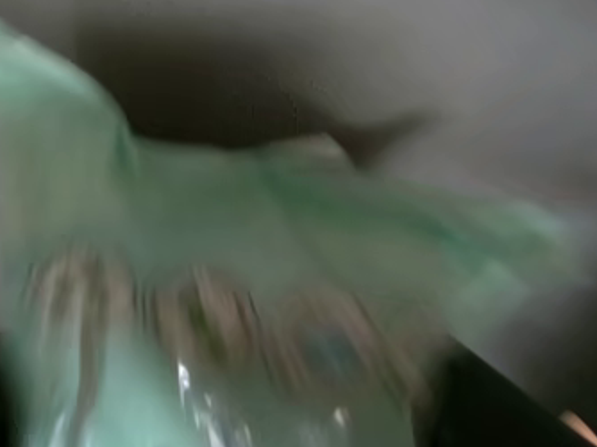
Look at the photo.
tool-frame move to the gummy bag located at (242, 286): 5 millimetres right, 14 millimetres up, 2 millimetres forward.
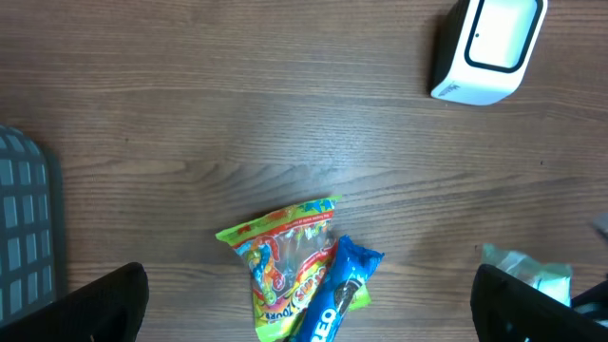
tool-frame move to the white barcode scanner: 205 millimetres right, 66 millimetres up, 304 millimetres forward.
